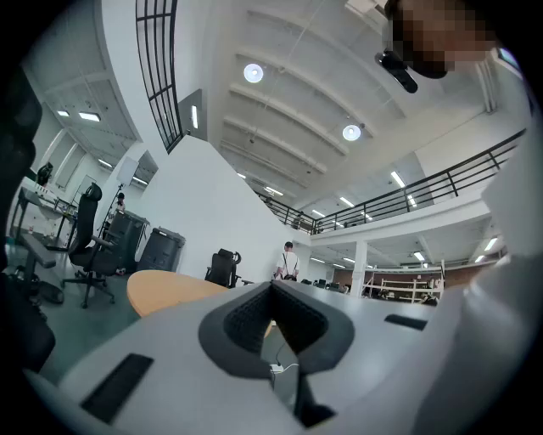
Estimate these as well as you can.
Tell me how far into the scene point (197,196) sits, measured from the camera. Roughly is fine.
approx. 2.9 meters
Which is nearest the camera out of point (213,155) and point (316,264)?
point (213,155)
Next, the distance between point (274,152) and point (155,180). Roughly is fine.
approx. 5.5 meters
